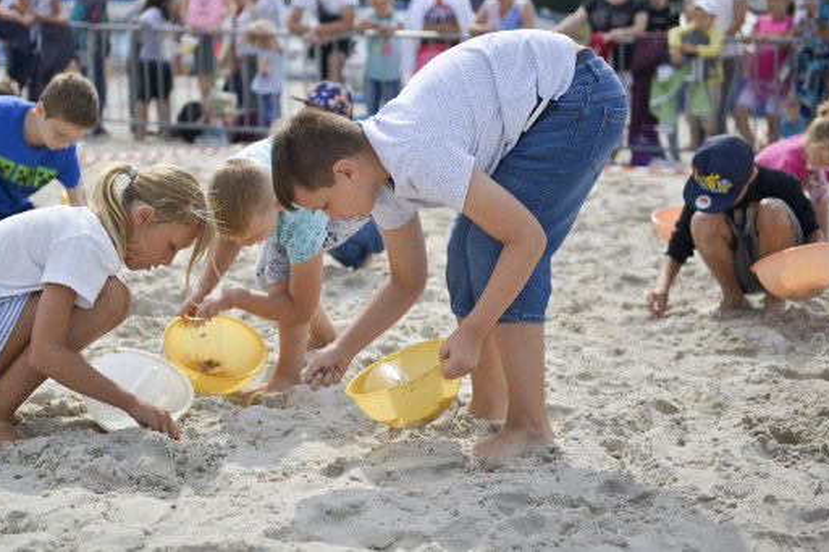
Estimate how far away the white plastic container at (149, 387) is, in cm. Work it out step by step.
Endpoints: (85, 402), (193, 402)
Actual span ≈ 32.8 cm
Apparent span = 193 - 85 = 108 px
Focal length ≈ 1110 px
Distance from the camera = focal length * actual span / apparent span = 1110 * 32.8 / 108 = 337.1 cm
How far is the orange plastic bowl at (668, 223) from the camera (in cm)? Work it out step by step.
Endpoints: (666, 206), (666, 240)
Actual span ≈ 16.2 cm
Apparent span = 240 - 206 = 34 px
Distance from the camera = focal length * actual span / apparent span = 1110 * 16.2 / 34 = 528.9 cm
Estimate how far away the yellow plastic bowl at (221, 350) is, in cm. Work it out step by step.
Endpoints: (164, 354), (267, 354)
Actual span ≈ 34.3 cm
Apparent span = 267 - 164 = 103 px
Distance from the camera = focal length * actual span / apparent span = 1110 * 34.3 / 103 = 369.6 cm
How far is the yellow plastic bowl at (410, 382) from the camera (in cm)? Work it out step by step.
Endpoints: (367, 416), (459, 379)
Actual span ≈ 28.1 cm
Apparent span = sqrt((459 - 367)^2 + (416 - 379)^2) = 99 px
Distance from the camera = focal length * actual span / apparent span = 1110 * 28.1 / 99 = 315.1 cm
